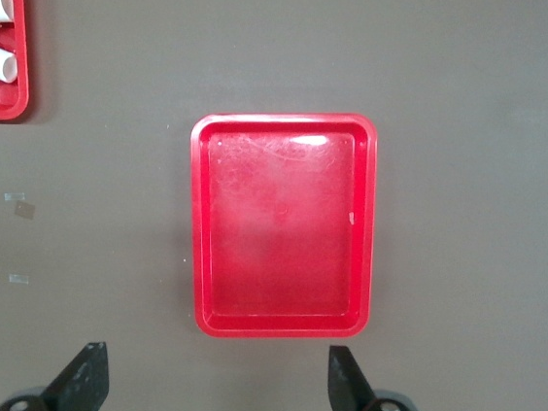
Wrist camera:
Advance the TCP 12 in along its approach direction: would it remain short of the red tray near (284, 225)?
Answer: Yep.
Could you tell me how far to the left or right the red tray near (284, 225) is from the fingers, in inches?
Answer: right 2.8
